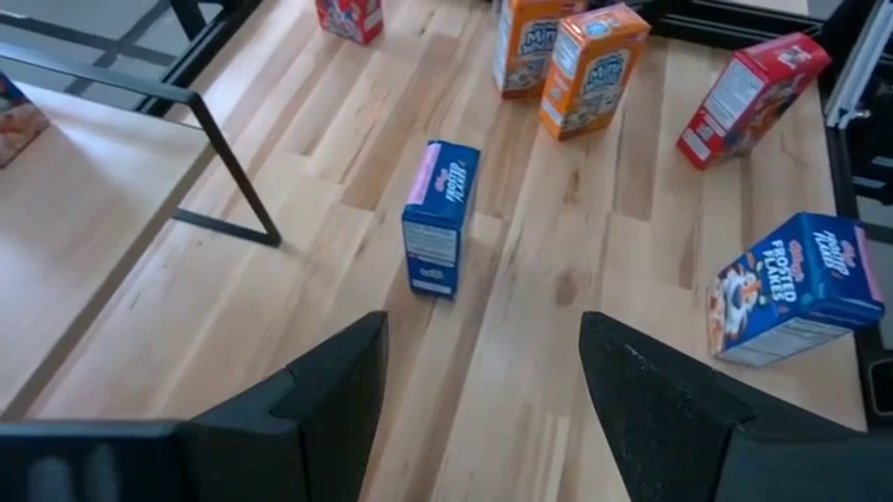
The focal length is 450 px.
[request] Distance from the jaw tips to the orange cereal box near [600, 42] along the approach axis? In centimetres, please.
[reply] 35.0
[request] how far left or right do the fingers have to go to be in line with the red box near [770, 70]
In centimetres, please. Positive means right.
[reply] 26.5
[request] How far away from the fingertips is the blue box near [438, 209]? In centimetres, please.
[reply] 19.8
[request] If we only count the gripper's forward direction, how far is the red box near [770, 70] from the fingertips? In centimetres, please.
[reply] 32.0
[request] Please state the horizontal and vertical adjustment that aligns the gripper's axis with the orange cereal box near [600, 42]. In centimetres, please. Count right and up as positive.
[reply] 12.5, 9.7
[request] Give the vertical distance between the gripper's pointing direction and the red box near [770, 70] in the hand-mounted camera view. In centimetres, please. Positive means up.
[reply] 7.3
